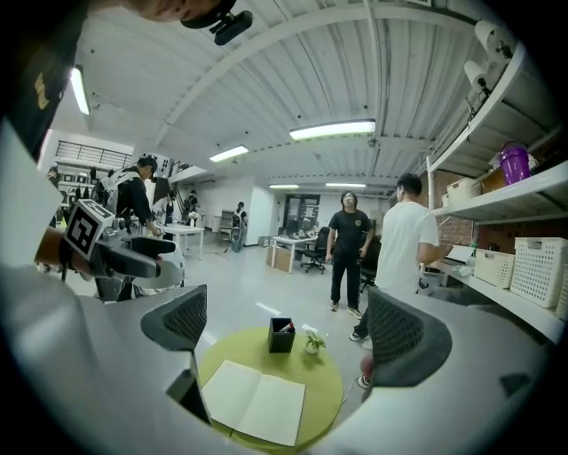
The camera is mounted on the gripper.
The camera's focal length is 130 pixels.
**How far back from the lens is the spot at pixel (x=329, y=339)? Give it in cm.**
~116 centimetres

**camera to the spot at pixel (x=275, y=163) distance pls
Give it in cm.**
~391 centimetres

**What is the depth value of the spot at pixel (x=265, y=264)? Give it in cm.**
~342 centimetres

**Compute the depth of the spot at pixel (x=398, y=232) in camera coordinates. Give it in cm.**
~77 centimetres

